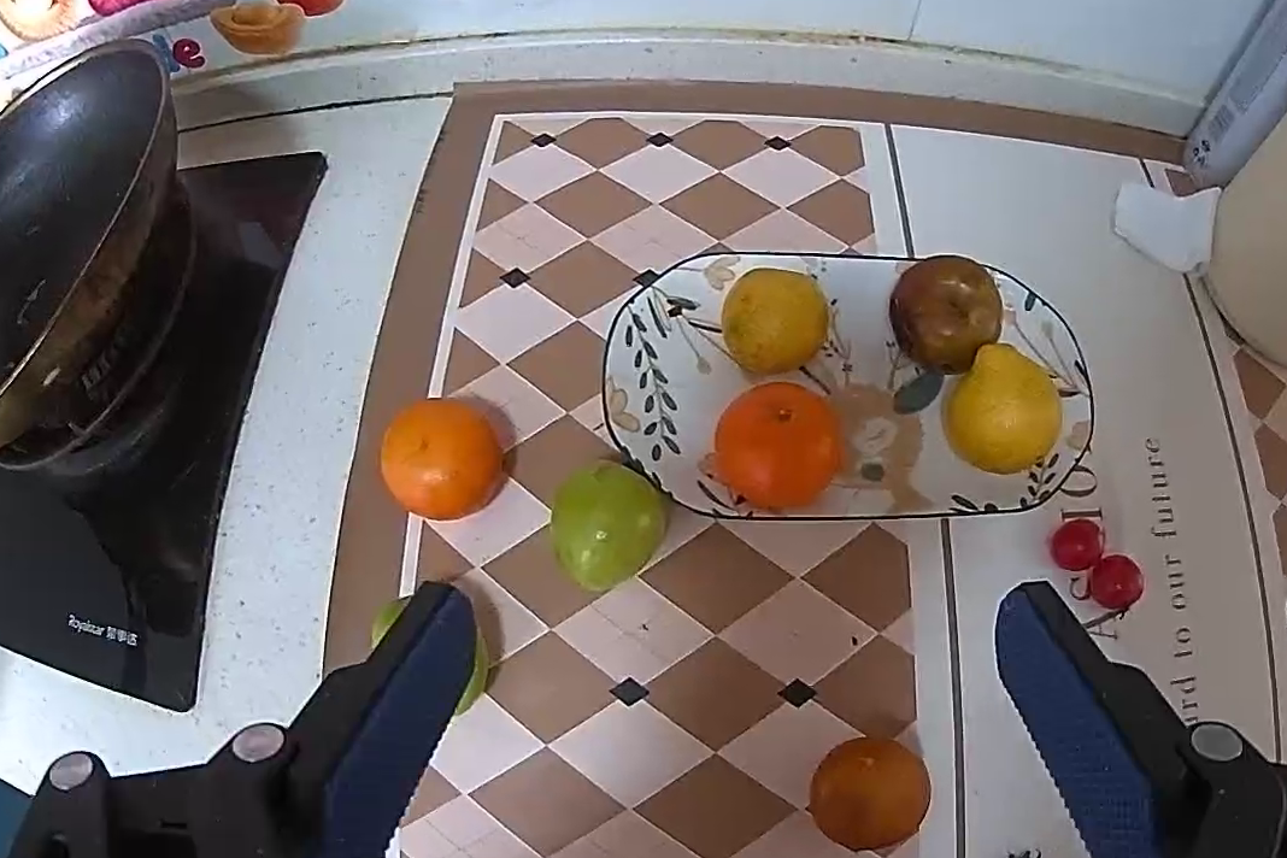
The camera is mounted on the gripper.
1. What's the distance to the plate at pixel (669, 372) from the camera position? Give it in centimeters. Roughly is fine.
Somewhere near 41 centimeters.
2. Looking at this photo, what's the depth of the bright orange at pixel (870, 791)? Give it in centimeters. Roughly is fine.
Approximately 28 centimeters.
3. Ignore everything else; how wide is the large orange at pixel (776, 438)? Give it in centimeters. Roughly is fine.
The large orange at pixel (776, 438): about 6 centimeters.
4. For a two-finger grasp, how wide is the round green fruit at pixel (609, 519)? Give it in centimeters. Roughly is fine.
That'd be about 6 centimeters.
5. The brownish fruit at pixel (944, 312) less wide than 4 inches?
Yes
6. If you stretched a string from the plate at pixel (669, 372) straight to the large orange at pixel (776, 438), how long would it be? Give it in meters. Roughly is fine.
~0.09 meters
